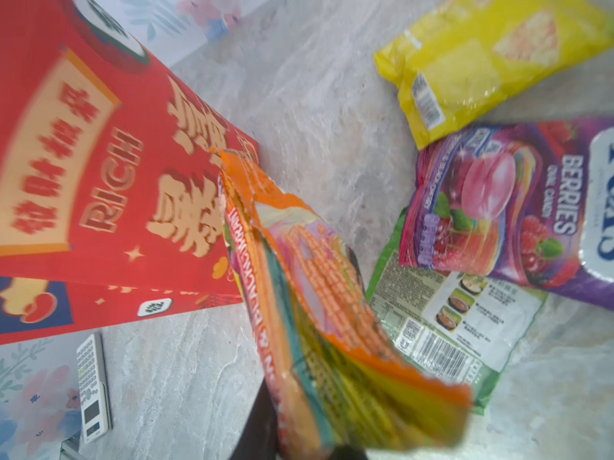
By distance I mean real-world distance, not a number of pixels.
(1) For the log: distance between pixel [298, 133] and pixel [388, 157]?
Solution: My estimate is 12.6 cm.
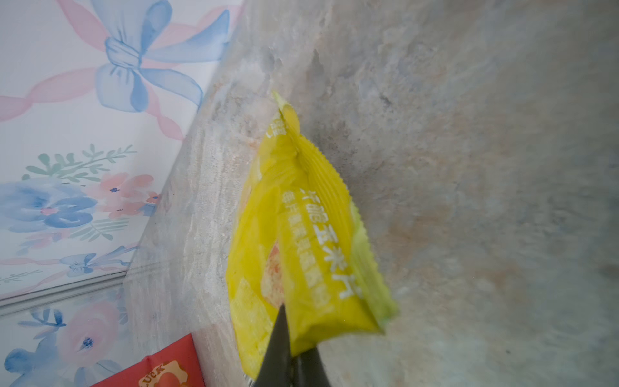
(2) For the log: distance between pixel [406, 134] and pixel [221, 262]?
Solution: My estimate is 21.9 cm.
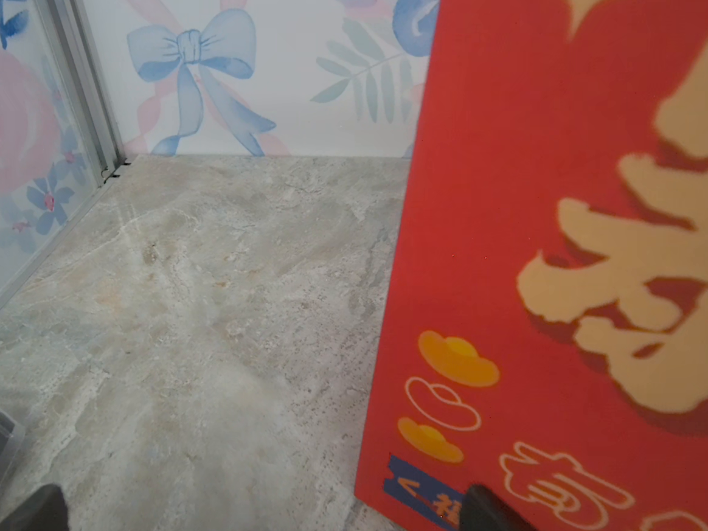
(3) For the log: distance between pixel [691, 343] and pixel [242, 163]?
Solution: My estimate is 39.6 cm.
